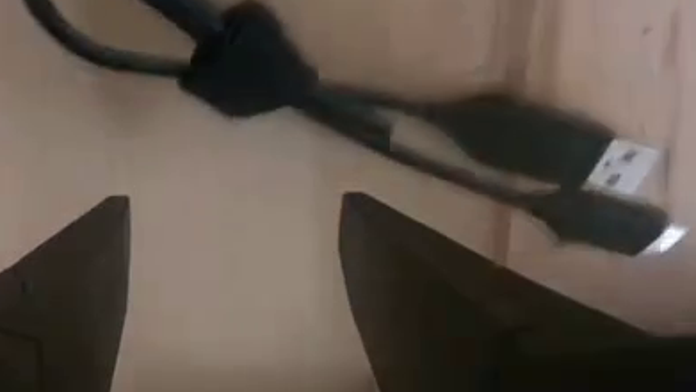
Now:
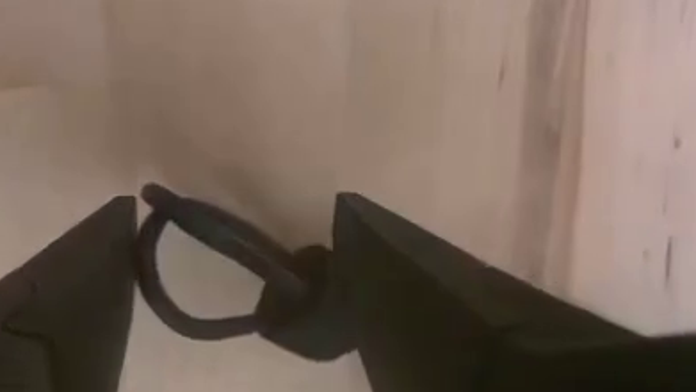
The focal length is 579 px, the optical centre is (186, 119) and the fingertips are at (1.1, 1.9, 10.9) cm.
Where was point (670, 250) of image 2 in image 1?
[675, 28]
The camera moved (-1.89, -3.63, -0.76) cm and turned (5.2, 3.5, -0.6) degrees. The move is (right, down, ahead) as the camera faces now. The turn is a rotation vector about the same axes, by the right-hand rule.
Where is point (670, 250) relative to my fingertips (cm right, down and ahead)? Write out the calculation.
Same point in image 1: (675, 28)
Lens distortion: small
With the camera's turn undone = (675, 28) rotated by (-5.2, -3.5, 0.6) degrees = (614, 89)
Shift in y = 89 - 250 = -161 px
Pixels from centre = 89 - 119 = -30 px
Depth = (focal length * move down - pixels from centre * move ahead) / shift = (579 * (-3.63) - (-30) * (-0.76)) / (-161) = (-2101.77 - 22.8) / (-161) = -2124.57 / (-161) = 13.2 cm
Right of the camera ≈ 11.2 cm
Down from the camera ≈ 3.0 cm
From the fingertips = (right, down, depth) - fingertips = (11.2, 3.0, 13.2) - (1.1, 1.9, 10.9) = (10.1, 1.1, 2.3) cm
Would closing now pinch that exact spot? no
